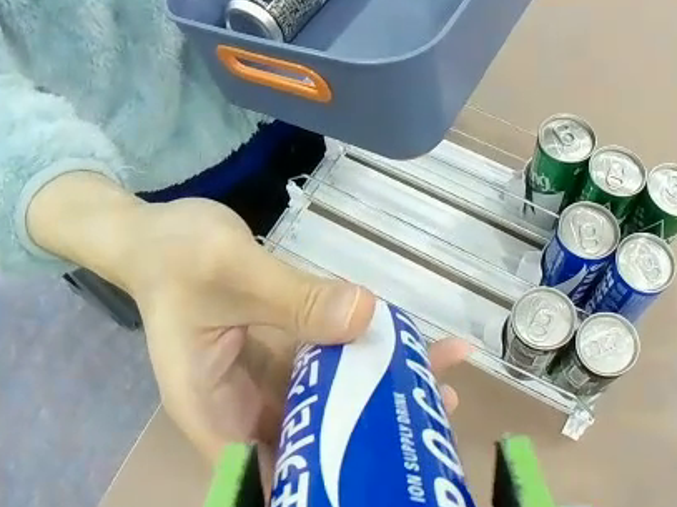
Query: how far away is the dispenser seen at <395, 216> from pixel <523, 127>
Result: Approximately 19.0 cm.
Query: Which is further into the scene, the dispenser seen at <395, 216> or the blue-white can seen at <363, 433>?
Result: The dispenser.
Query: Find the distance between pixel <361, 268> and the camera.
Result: Approximately 61.2 cm.
